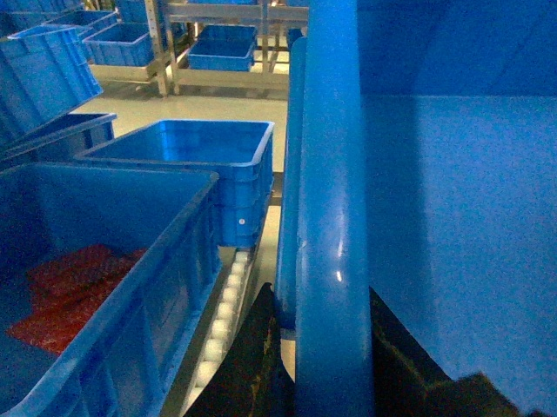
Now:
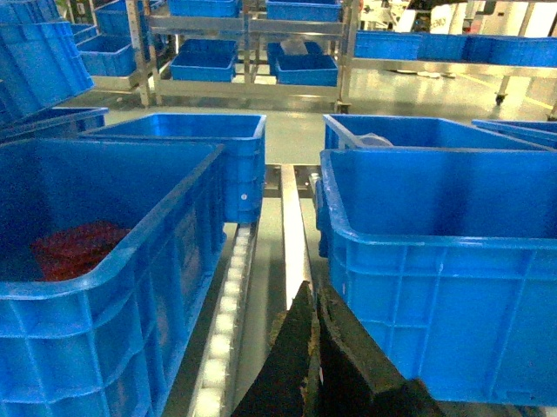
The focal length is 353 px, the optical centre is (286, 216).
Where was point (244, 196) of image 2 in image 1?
[241, 221]
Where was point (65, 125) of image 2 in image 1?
[69, 138]
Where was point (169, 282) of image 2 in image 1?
[138, 354]
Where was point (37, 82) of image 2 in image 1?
[41, 96]
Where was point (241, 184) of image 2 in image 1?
[239, 209]
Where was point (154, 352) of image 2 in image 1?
out of view
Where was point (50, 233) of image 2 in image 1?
[50, 255]
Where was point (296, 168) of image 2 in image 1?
hidden
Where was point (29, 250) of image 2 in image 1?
[26, 277]
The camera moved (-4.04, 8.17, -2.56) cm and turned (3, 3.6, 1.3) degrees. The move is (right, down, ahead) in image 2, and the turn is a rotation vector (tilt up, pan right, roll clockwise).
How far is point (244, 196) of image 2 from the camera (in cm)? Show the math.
In image 1: (241, 221)
Lens distortion: small
With the camera's turn undone = (241, 221) rotated by (-3, -3.6, -1.3) degrees = (218, 241)
Parallax in y = 241 - 196 = 45 px
Pixels from centre = 241 - 216 = 25 px
Depth = (focal length * move down - pixels from centre * move ahead) / parallax = (353 * 8.17 - 25 * (-2.56)) / 45 = (2884.01 - (-64)) / 45 = 2948.01 / 45 = 65.5 cm
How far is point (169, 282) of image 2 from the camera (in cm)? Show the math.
In image 1: (138, 354)
Lens distortion: small
With the camera's turn undone = (138, 354) rotated by (-3, -3.6, -1.3) degrees = (111, 384)
Parallax in y = 384 - 282 = 102 px
Pixels from centre = 384 - 216 = 168 px
Depth = (focal length * move down - pixels from centre * move ahead) / parallax = (353 * 8.17 - 168 * (-2.56)) / 102 = (2884.01 - (-430.08)) / 102 = 3314.09 / 102 = 32.5 cm
